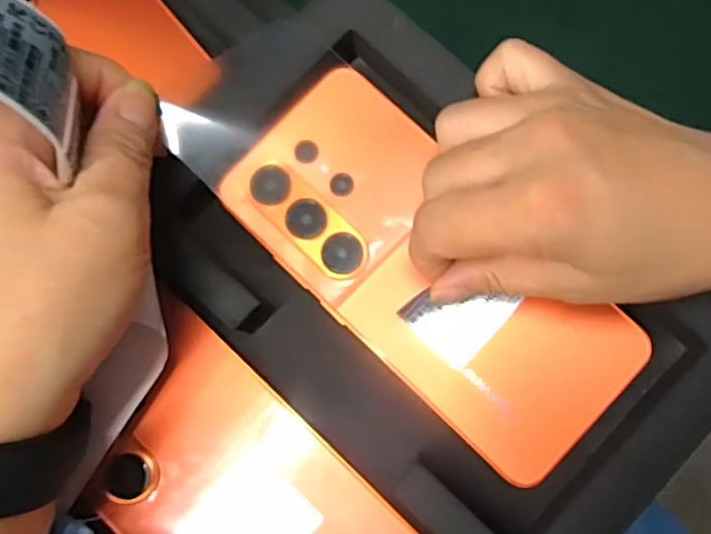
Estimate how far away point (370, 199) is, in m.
0.236
